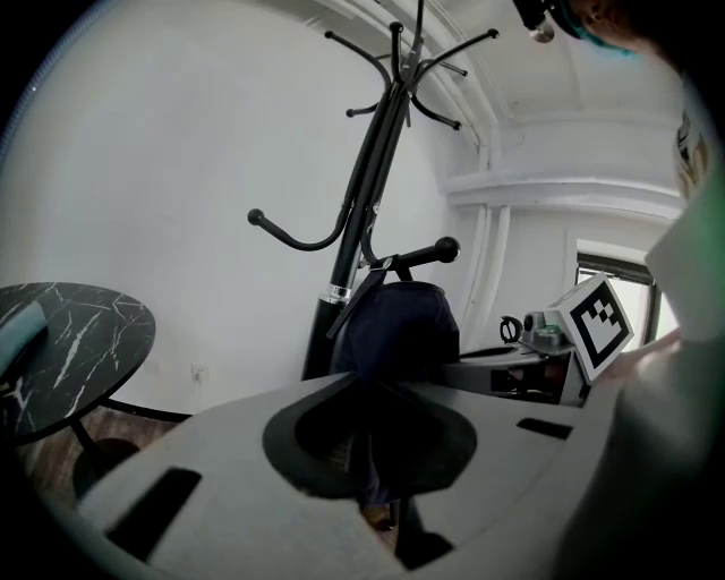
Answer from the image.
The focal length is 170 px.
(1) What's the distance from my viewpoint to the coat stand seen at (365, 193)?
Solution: 20.6 cm
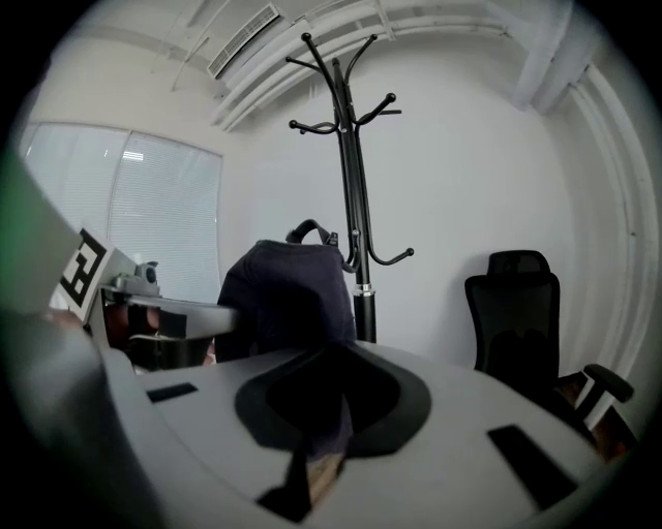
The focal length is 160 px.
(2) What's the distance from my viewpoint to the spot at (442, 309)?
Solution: 75.4 cm
